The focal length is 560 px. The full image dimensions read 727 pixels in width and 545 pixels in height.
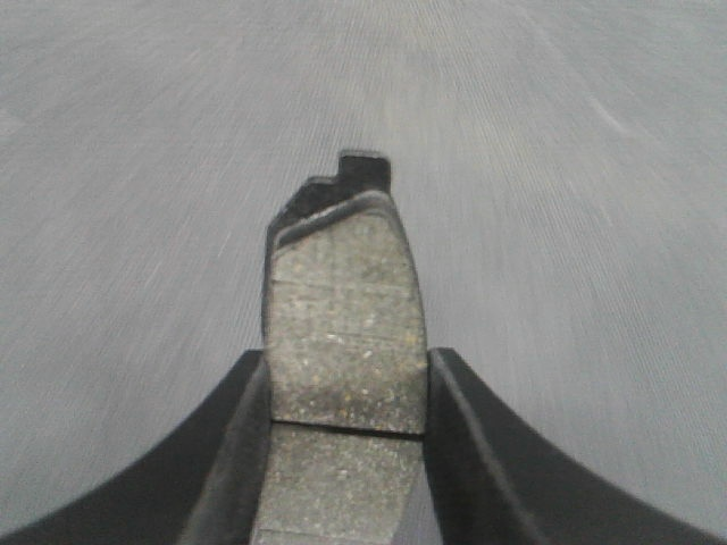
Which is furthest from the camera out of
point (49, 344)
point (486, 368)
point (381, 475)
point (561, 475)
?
point (486, 368)

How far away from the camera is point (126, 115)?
0.189 metres

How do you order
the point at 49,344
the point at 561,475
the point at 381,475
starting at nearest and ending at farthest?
the point at 561,475, the point at 381,475, the point at 49,344

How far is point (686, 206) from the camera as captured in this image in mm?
217

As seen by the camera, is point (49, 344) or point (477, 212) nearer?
point (49, 344)

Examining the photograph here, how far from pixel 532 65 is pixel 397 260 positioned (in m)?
0.135

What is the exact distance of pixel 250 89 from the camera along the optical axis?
19.6 cm

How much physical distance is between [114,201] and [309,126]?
7.0 cm

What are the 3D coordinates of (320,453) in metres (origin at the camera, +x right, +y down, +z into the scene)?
(-0.005, 0.040, 0.109)

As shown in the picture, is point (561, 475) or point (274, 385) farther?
point (274, 385)

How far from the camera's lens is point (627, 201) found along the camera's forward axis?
0.214 m

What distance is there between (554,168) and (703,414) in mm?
108

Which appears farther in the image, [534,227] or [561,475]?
[534,227]

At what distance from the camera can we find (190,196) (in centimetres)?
18.9

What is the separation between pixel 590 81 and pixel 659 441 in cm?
13.7

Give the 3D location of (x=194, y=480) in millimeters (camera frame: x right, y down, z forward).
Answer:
(-19, 29, 71)

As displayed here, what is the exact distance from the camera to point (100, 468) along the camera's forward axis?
0.580ft

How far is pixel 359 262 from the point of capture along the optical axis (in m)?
0.115

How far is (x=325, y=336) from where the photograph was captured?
0.366ft

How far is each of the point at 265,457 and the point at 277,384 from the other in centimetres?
1.3

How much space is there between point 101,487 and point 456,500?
0.052 m

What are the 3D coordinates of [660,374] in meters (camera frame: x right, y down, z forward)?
(0.116, 0.047, 0.209)

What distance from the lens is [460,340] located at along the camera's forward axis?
199mm
